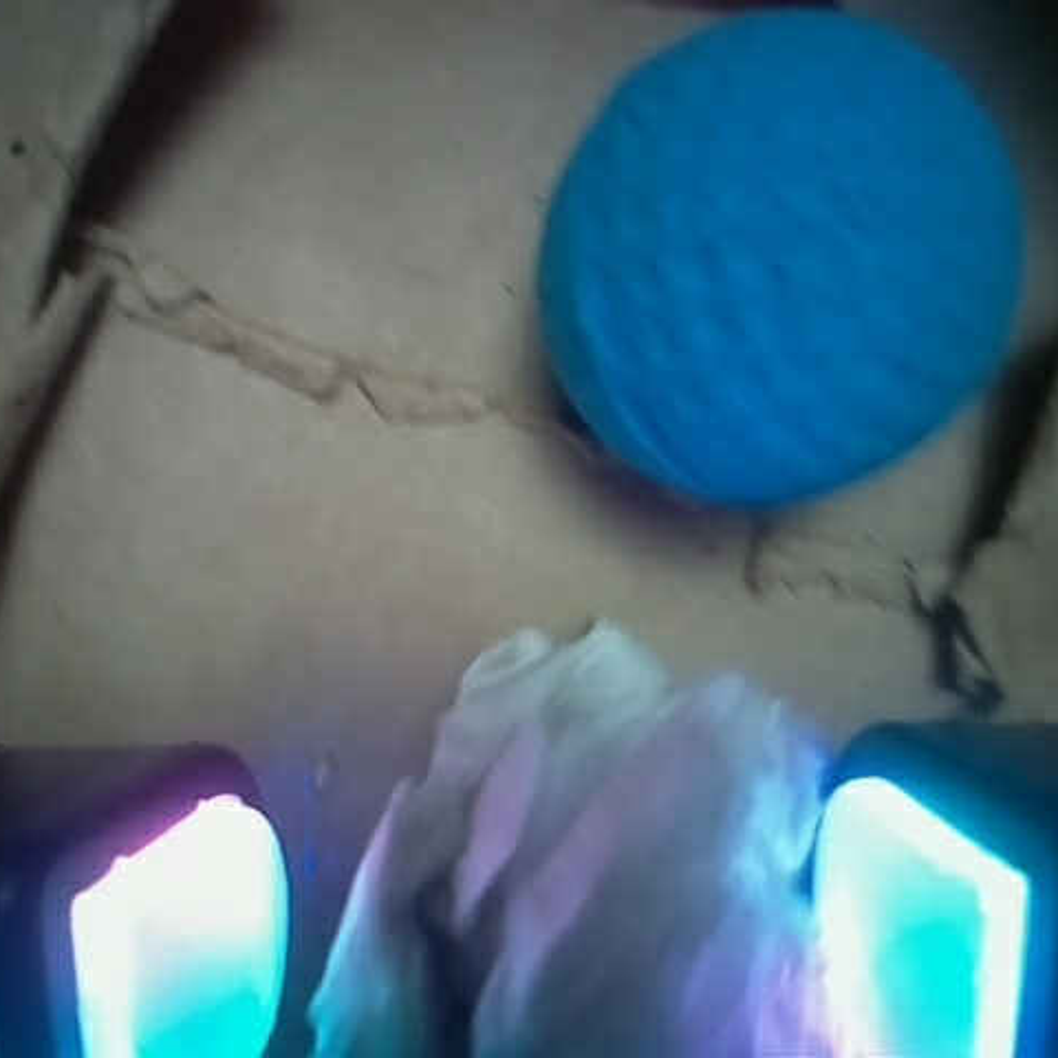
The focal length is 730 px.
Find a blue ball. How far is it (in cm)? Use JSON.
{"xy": [779, 281], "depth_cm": 4.9}
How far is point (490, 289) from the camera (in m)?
0.078
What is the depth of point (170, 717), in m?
0.068
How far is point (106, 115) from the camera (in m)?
0.064
